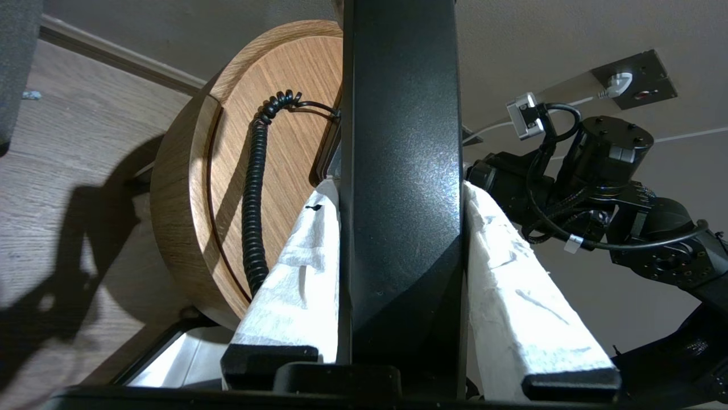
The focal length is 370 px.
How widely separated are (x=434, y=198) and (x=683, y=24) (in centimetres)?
66.8

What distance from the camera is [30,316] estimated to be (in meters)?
0.681

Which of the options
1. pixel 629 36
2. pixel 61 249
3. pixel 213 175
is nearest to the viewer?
pixel 213 175

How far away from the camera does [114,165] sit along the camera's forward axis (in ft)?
2.510

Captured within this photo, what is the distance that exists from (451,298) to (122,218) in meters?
0.872

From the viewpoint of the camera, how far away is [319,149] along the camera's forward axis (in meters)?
0.430

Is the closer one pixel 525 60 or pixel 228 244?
pixel 228 244

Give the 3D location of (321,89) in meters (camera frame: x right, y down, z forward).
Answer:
(-0.055, -0.146, 0.441)

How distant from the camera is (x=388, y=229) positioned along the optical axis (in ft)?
0.320

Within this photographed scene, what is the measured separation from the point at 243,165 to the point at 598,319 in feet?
2.827

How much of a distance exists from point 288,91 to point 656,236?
39.5 cm

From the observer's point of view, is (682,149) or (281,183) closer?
(281,183)

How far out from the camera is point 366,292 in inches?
3.69

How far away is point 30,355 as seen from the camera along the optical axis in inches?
26.91

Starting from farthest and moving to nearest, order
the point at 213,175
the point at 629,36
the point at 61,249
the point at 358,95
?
the point at 61,249, the point at 629,36, the point at 213,175, the point at 358,95

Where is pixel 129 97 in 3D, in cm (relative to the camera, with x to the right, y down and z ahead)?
(-50.6, -24.5, 77.9)

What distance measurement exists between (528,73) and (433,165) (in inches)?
25.86

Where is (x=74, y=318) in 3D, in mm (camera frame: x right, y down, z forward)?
(-578, 208, 723)

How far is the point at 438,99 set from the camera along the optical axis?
102 millimetres

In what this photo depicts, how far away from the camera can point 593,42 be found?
56.9 centimetres

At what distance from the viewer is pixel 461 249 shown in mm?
96

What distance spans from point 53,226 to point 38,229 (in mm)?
21

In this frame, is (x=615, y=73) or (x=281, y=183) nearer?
(x=281, y=183)
